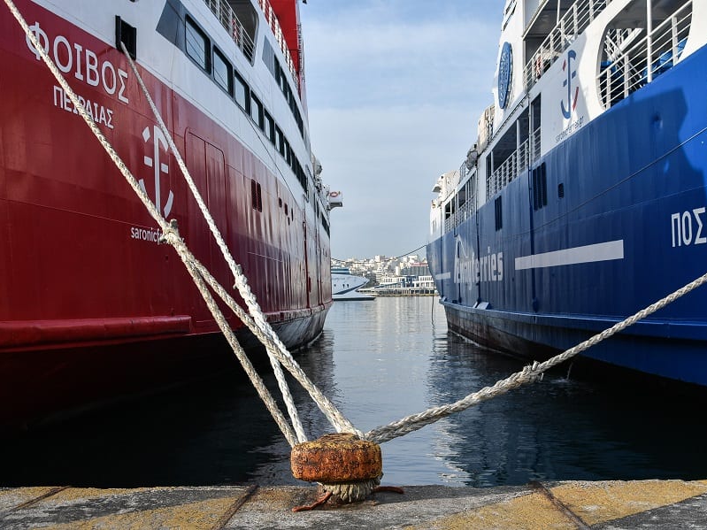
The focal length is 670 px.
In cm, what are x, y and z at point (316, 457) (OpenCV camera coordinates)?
(-16, 82, 281)

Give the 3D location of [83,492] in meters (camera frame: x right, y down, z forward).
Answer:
(-1.30, 1.09, 3.20)

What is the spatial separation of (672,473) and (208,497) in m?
4.01

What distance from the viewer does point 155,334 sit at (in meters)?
6.61

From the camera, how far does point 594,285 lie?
8.56m

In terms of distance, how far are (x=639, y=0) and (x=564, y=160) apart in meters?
2.39

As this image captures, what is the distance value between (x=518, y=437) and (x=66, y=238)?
184 inches

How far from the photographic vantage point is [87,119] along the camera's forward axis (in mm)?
4458

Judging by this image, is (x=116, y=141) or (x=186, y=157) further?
(x=186, y=157)

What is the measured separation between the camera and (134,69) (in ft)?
21.4

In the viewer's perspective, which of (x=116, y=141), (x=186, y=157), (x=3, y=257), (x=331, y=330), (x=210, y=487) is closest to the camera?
(x=210, y=487)

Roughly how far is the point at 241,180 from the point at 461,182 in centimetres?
1283

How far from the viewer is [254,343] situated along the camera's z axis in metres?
10.3

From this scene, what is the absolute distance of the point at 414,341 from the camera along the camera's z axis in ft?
66.9

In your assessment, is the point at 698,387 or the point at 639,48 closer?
the point at 698,387

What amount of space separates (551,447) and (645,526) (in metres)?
3.90

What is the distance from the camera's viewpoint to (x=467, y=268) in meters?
19.0

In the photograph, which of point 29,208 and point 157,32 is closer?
point 29,208

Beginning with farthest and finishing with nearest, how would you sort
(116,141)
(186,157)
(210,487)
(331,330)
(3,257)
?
(331,330) → (186,157) → (116,141) → (3,257) → (210,487)

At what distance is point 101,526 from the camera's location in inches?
107

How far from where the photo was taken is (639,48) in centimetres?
902

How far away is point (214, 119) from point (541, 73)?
6.21 m

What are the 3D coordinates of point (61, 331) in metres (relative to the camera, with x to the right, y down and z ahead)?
(-2.35, 0.53, 5.35)
